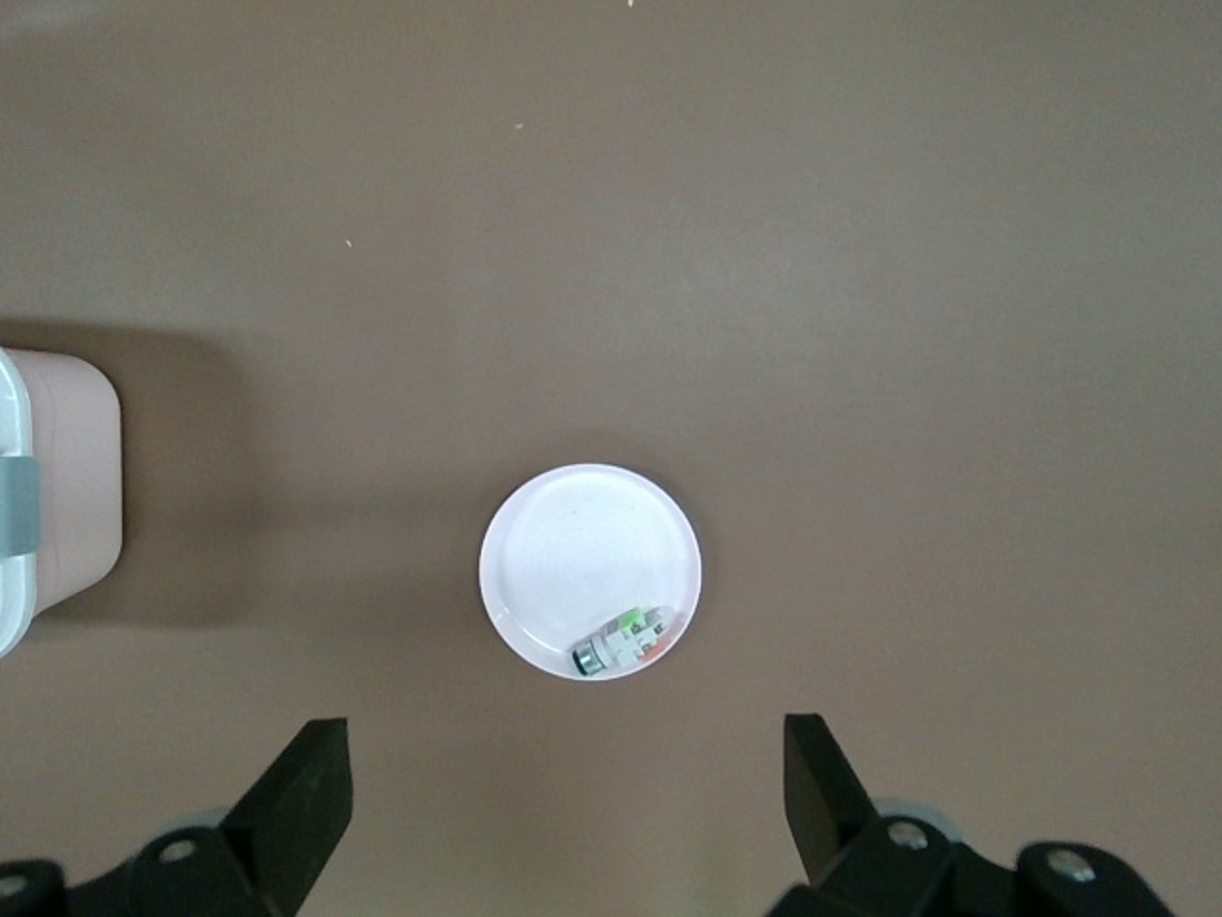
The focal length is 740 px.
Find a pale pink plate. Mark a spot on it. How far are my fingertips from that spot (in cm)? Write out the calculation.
Where the fingertips would meet: pixel (566, 730), depth ≈ 16.4 cm
Pale pink plate: pixel (573, 547), depth ≈ 62.7 cm
Forward = object depth − fingertip depth = 62.7 − 16.4 = 46.3 cm
Right of the fingertips ≈ -2.4 cm
Down from the fingertips ≈ 1.3 cm
Distance = √(forward² + right² + down²) = √(46.3² + (-2.4)² + 1.3²) = 46.4 cm
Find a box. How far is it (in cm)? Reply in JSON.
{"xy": [48, 478], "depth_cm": 51.2}
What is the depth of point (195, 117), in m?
0.594
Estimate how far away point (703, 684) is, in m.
0.642
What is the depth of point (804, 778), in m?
0.132
